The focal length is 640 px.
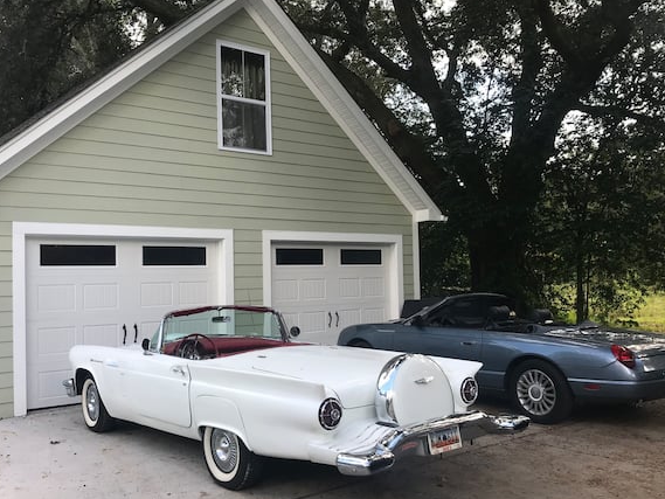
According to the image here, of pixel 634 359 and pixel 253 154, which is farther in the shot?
pixel 253 154

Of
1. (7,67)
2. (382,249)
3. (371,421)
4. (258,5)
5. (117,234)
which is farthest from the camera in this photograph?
(7,67)

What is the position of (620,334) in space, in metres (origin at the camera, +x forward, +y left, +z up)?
(7.25, -3.22, -0.96)

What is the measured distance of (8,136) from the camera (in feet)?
25.0

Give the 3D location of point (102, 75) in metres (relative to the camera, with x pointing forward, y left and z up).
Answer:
(8.31, 2.98, 2.25)

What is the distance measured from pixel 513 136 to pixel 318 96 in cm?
470

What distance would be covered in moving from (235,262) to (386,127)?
682 cm

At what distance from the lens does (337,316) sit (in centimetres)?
1089

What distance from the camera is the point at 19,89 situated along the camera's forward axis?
14316 mm

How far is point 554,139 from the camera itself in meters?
13.4

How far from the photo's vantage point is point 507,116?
13.5 metres

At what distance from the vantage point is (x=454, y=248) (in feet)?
50.5

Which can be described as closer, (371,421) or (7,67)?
(371,421)

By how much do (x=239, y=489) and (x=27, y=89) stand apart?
1266 centimetres

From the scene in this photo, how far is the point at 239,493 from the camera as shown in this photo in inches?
192

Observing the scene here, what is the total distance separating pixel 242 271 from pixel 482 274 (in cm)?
653

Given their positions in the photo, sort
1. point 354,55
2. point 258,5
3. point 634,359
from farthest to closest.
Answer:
1. point 354,55
2. point 258,5
3. point 634,359

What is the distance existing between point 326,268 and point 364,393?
6.58 m

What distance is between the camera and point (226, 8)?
31.0 ft

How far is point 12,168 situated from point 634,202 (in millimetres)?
11325

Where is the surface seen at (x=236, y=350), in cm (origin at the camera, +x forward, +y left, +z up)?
(588, 88, -93)

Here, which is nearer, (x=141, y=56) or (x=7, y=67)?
(x=141, y=56)

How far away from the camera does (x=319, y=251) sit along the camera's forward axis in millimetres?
10766
